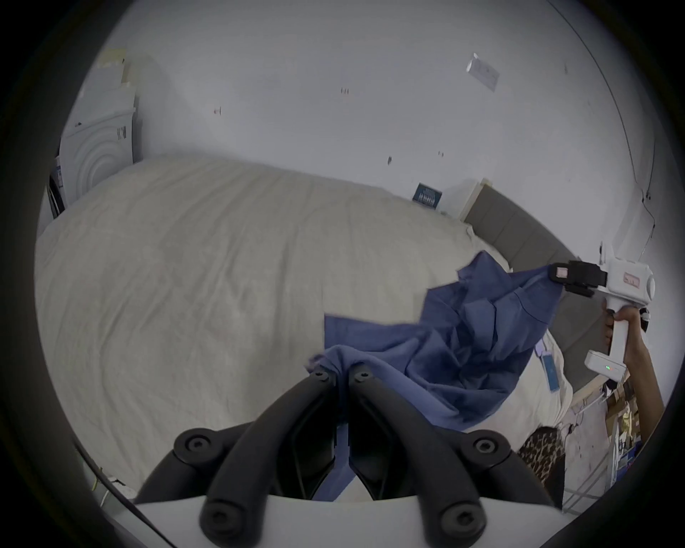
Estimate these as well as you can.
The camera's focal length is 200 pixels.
Query: Need depth of the point at 377,403 from the camera.
A. 4.8 inches
B. 2.7 inches
Result: B
Query: From the point at 391,176, how far is the point at 324,175?
A. 14.6 inches
B. 9.1 inches
Result: A
Query: Out of the point at 267,299 and the point at 324,175, which one is the farther away?
A. the point at 324,175
B. the point at 267,299
Result: A
Query: Can you tell me whether the point at 295,414 or the point at 467,185 is closer to the camera?
A. the point at 467,185
B. the point at 295,414
Result: B
Query: Q: distance between the point at 267,299 and the point at 295,414?
A. 1.1 inches
B. 2.4 inches
C. 11.2 inches
D. 5.2 inches
Result: C
Query: What's the range from the camera to the point at 391,176?
A. 26.9 inches
B. 18.0 inches
C. 40.3 inches
D. 60.3 inches
Result: C
